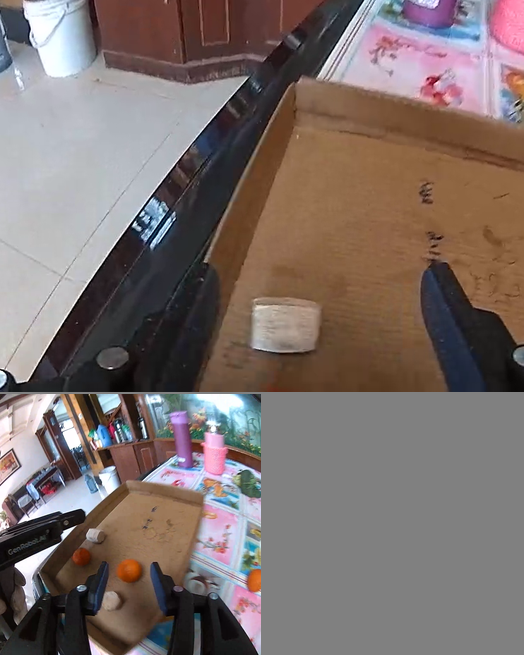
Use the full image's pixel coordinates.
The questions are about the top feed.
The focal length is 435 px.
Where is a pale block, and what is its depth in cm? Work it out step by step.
Position in the image: (286, 325)
Endpoints: (250, 324), (320, 328)
Span in pixels = sqrt((320 - 250)**2 + (328 - 324)**2) = 70 px
Actual span ~ 3.1 cm
Distance = focal length * actual span / span in pixels = 435 * 3.1 / 70 = 19.3 cm
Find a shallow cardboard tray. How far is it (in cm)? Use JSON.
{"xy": [395, 205], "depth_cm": 27.2}
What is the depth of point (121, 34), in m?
1.527
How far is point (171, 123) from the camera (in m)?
1.442
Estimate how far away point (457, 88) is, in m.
0.387
